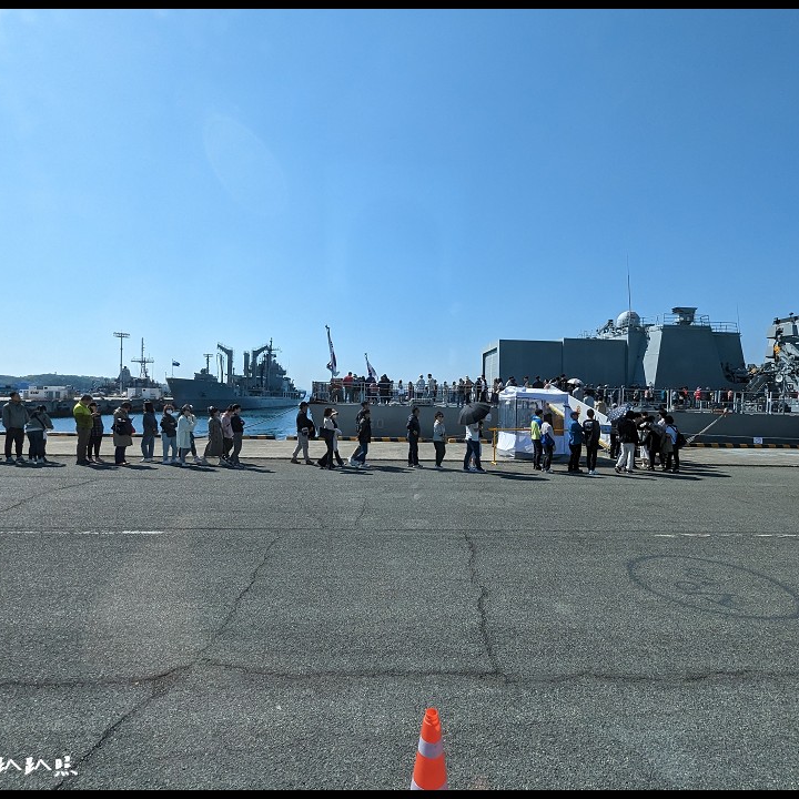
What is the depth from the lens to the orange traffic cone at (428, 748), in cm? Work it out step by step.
Edge pixels: (428, 707), (428, 790)
Physical size parallel to the image plane ≈ 37.4 cm
Apparent size = 790 − 707 = 83 px
Focal length ≈ 550 px
Distance = focal length × physical size / apparent size = 550 × 37.4 / 83 = 247.8 cm
